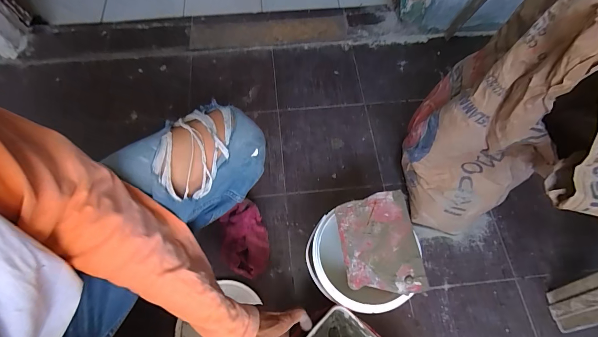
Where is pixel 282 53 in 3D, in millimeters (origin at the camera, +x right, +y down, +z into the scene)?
(-52, -363, 966)

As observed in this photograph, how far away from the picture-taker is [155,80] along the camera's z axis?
91.4cm

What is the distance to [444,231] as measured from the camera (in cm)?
72.1

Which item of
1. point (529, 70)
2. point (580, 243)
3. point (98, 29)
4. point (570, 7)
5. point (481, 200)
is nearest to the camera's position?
point (570, 7)

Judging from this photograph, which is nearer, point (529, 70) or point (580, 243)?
point (529, 70)

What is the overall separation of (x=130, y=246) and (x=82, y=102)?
29.78 inches

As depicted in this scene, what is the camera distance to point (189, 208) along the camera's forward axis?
1.471 ft

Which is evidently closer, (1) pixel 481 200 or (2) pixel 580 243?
(1) pixel 481 200

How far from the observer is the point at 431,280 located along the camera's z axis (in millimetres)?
684

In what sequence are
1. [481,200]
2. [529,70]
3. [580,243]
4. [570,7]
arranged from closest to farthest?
1. [570,7]
2. [529,70]
3. [481,200]
4. [580,243]

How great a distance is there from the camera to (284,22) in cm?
100.7

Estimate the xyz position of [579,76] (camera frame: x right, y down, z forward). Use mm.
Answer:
(292, -96, 318)

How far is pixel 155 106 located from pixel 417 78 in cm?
78.1

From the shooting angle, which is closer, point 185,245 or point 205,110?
point 185,245

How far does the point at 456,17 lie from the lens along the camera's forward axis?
0.939 meters

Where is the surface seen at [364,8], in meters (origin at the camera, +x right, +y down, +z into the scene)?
(0.224, -0.544, 1.043)

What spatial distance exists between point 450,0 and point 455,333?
34.17 inches

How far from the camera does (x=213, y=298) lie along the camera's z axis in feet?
1.295

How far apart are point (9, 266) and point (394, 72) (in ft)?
3.085

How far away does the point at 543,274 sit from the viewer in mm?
698

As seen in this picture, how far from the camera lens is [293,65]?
0.945 m

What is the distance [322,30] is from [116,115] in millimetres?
671

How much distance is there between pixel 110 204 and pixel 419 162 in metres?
0.542
